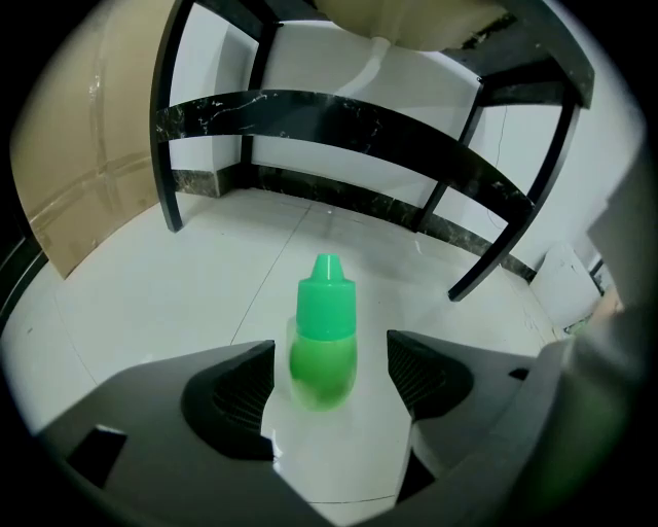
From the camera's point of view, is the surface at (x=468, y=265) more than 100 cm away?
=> No
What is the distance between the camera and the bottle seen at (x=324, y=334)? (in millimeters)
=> 66 mm
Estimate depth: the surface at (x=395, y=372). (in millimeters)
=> 74 mm
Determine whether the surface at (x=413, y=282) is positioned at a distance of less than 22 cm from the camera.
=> No
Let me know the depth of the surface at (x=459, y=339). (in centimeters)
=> 31.8 cm
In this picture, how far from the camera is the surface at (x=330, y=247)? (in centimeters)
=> 47.6 cm
